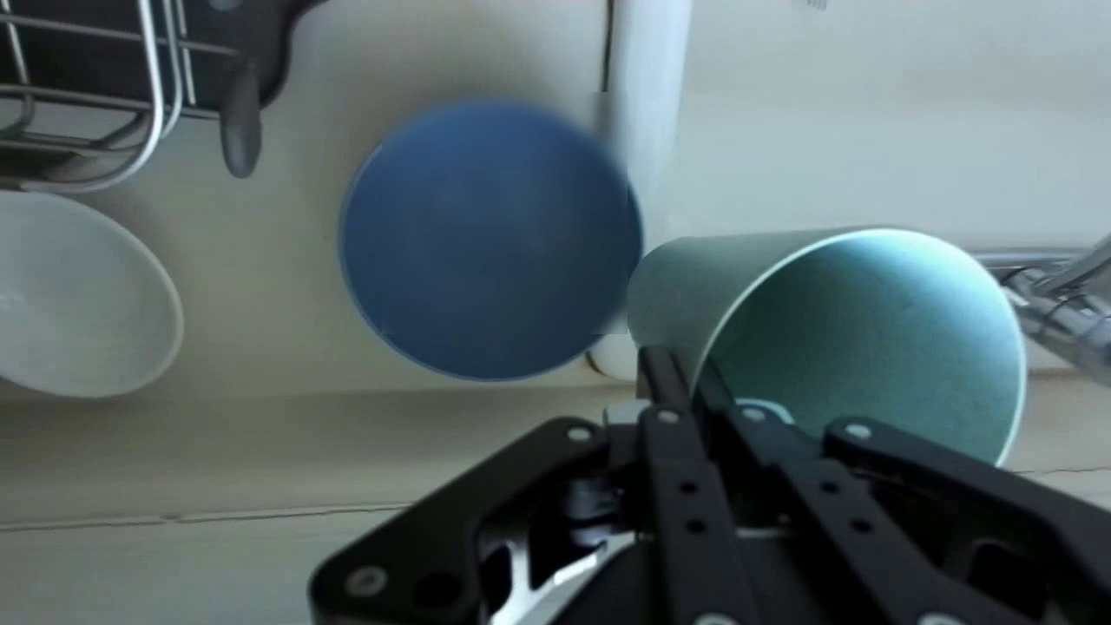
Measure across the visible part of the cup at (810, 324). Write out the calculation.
Real span: about 11.5 cm
Edge pixels: (628, 296), (1024, 358)
Span in the image = sqrt((1024 - 628)^2 + (358 - 296)^2) = 401 px
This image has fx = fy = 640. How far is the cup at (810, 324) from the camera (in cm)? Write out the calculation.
Distance = focal length * real span / span in the image = 640 * 11.5 / 401 = 18.4 cm
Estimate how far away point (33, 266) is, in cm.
38.9
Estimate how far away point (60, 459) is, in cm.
46.1
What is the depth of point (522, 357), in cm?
39.9
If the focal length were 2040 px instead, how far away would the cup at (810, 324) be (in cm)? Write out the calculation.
Distance = focal length * real span / span in the image = 2040 * 11.5 / 401 = 58.5 cm
